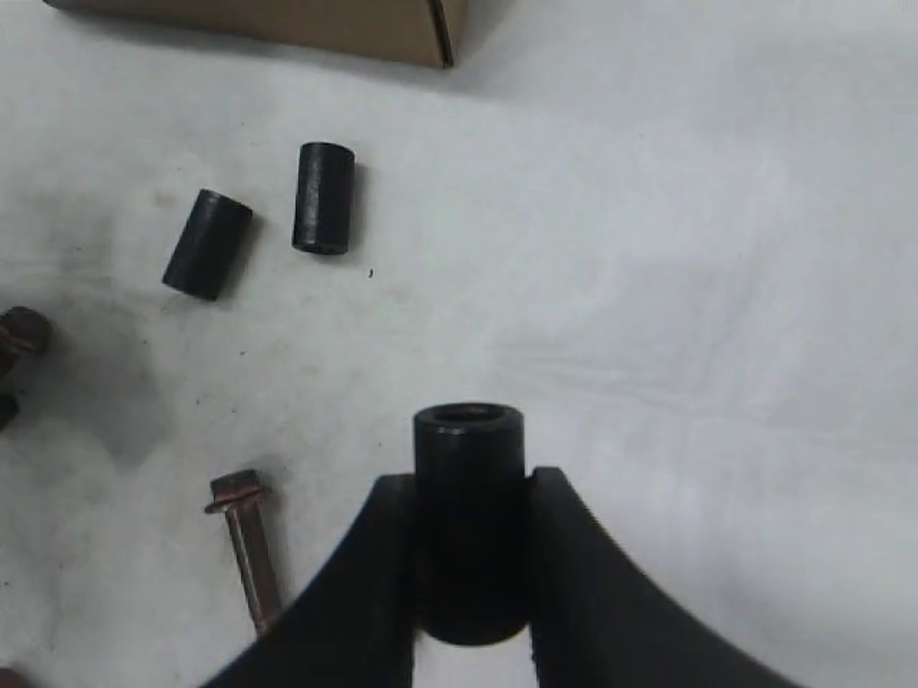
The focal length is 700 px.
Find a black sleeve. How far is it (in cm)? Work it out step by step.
Location: (472, 532)
Opposite edges: (469, 403), (474, 645)
Apparent span = sqrt((474 - 469)^2 + (645 - 403)^2) = 242 px
Actual span: about 3.7 cm
Distance = focal length * actual span / apparent span = 700 * 3.7 / 242 = 10.7 cm
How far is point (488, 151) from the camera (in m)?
0.239
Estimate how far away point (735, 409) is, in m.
0.225
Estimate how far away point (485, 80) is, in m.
0.241
